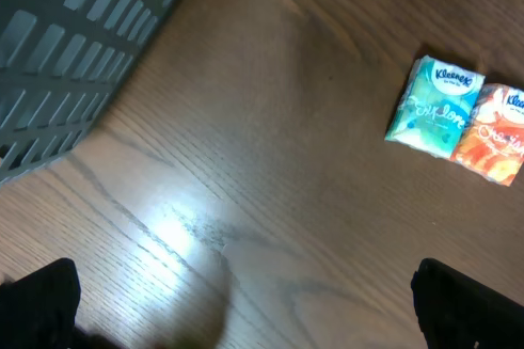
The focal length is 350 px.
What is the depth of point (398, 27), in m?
0.307
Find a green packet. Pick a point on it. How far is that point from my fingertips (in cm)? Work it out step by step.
Where the fingertips would meet: pixel (239, 280), depth ≈ 9.5 cm
Green packet: pixel (430, 121), depth ≈ 28.4 cm
Ahead = object depth − fingertip depth = 28.4 − 9.5 = 18.9 cm
Right of the fingertips ≈ 15.6 cm
Down from the fingertips ≈ -6.4 cm
Total distance = √(ahead² + right² + down²) = √(18.9² + 15.6² + (-6.4)²) = 25.3 cm
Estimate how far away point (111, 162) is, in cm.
33.5
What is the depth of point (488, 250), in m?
0.321
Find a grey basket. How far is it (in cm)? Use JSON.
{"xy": [25, 35], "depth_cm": 15.1}
